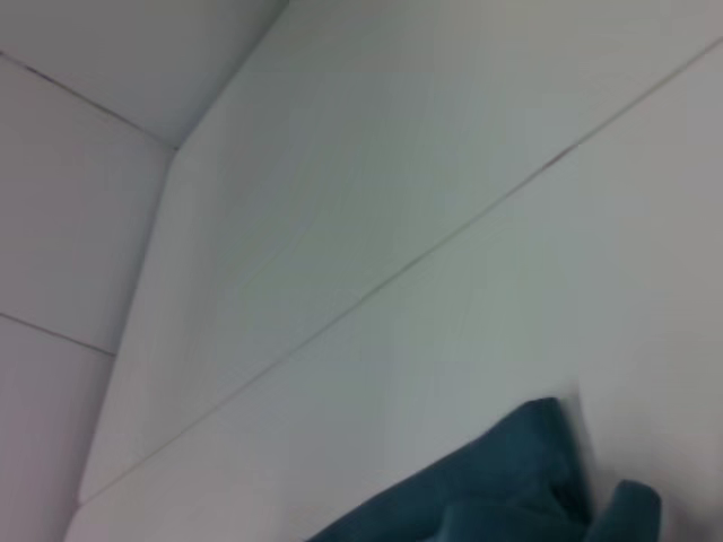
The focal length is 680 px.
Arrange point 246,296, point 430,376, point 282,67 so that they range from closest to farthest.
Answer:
1. point 430,376
2. point 246,296
3. point 282,67

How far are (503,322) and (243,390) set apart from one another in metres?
0.28

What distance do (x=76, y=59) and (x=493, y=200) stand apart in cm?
85.3

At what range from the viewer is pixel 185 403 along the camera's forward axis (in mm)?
634

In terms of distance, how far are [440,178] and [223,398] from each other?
0.27m

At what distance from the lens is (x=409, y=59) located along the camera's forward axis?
0.54m

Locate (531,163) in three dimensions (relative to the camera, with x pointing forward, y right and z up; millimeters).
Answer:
(361, 86, 58)

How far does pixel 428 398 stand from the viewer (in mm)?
348

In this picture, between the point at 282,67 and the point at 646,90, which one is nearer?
the point at 646,90

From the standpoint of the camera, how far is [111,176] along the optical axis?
105.1 centimetres

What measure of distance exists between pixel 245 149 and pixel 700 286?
25.25 inches

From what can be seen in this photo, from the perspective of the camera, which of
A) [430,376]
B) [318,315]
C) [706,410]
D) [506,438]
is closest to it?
[706,410]

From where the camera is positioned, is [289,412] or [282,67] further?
[282,67]

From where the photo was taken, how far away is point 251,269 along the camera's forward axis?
0.64 m

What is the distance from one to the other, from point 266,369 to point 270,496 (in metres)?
0.11

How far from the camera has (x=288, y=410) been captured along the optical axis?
46.4 cm

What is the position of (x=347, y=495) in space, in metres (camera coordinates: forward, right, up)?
(0.371, -0.011, -0.119)

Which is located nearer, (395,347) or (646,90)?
(646,90)

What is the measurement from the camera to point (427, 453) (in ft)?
1.09

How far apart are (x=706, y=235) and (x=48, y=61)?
1.01 meters

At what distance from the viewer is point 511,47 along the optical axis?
425 millimetres

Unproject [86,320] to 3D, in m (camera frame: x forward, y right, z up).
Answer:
(0.938, -0.383, -0.062)

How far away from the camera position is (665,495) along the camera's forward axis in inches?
8.99
